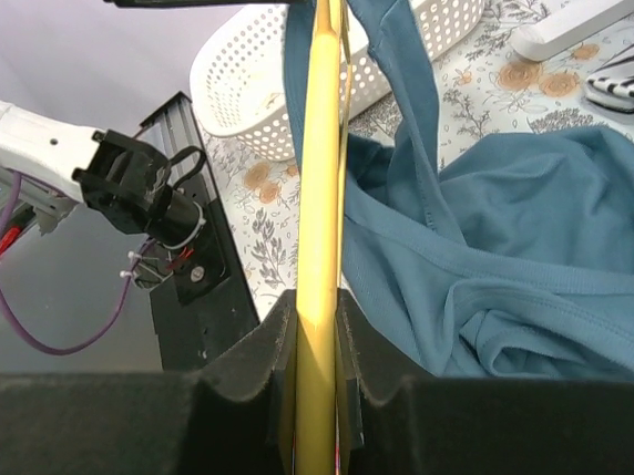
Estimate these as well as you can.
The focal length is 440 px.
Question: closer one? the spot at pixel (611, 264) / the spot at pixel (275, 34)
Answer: Comparing the spot at pixel (611, 264) with the spot at pixel (275, 34), the nearer to the camera is the spot at pixel (611, 264).

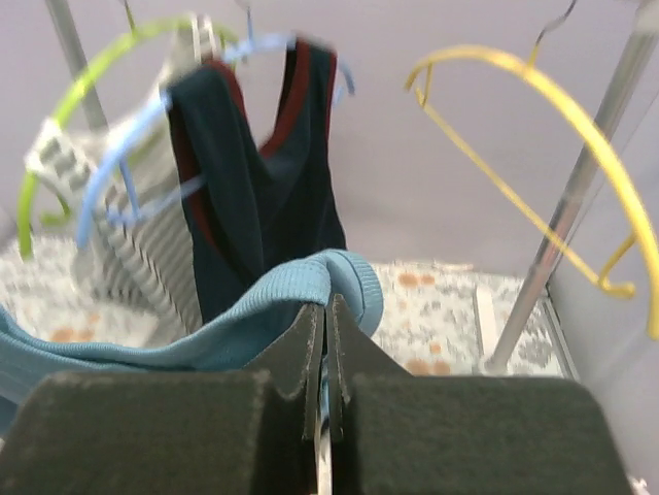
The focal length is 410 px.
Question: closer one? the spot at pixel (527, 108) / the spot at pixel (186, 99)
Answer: Comparing the spot at pixel (527, 108) with the spot at pixel (186, 99), the nearer to the camera is the spot at pixel (186, 99).

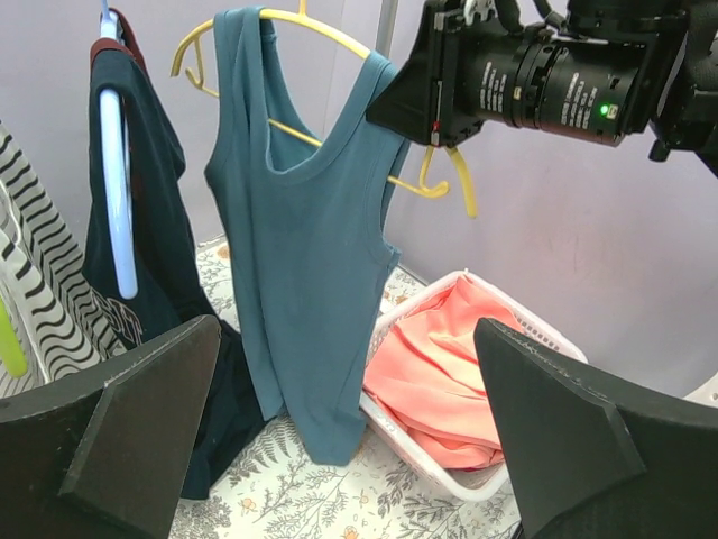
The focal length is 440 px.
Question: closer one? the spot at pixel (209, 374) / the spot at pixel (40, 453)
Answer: Comparing the spot at pixel (209, 374) with the spot at pixel (40, 453), the nearer to the camera is the spot at pixel (40, 453).

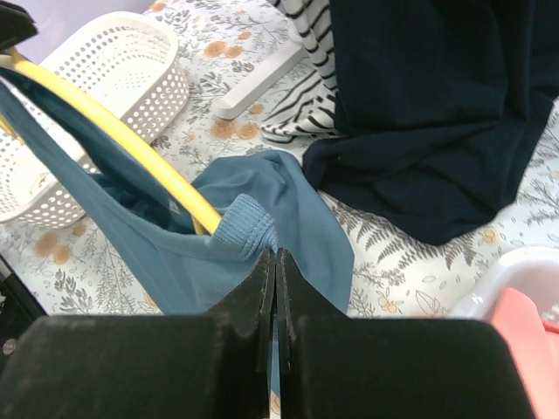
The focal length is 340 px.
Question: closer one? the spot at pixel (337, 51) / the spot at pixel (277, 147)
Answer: Comparing the spot at pixel (337, 51) with the spot at pixel (277, 147), the nearer to the camera is the spot at pixel (337, 51).

